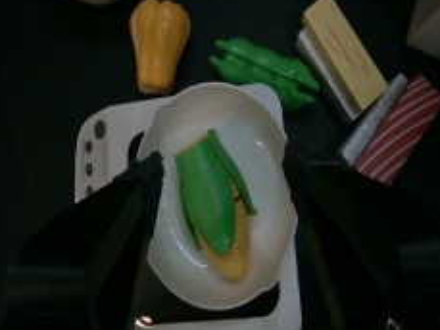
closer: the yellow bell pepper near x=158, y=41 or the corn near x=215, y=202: corn
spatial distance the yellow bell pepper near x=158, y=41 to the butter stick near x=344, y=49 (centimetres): 15.4
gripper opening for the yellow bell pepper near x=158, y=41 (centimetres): 4.4
